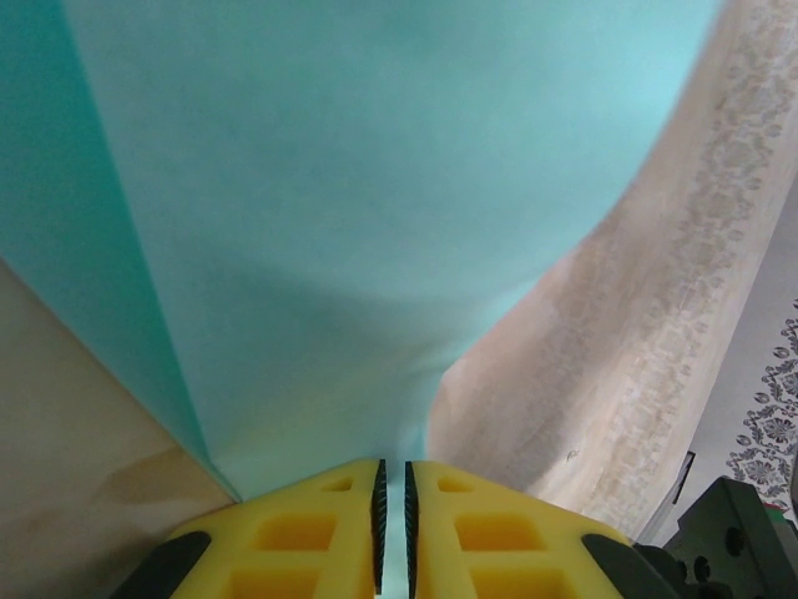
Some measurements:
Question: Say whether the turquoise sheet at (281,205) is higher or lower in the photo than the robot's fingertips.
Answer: higher

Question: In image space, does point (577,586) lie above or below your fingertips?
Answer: below

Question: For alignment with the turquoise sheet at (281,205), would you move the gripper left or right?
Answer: left

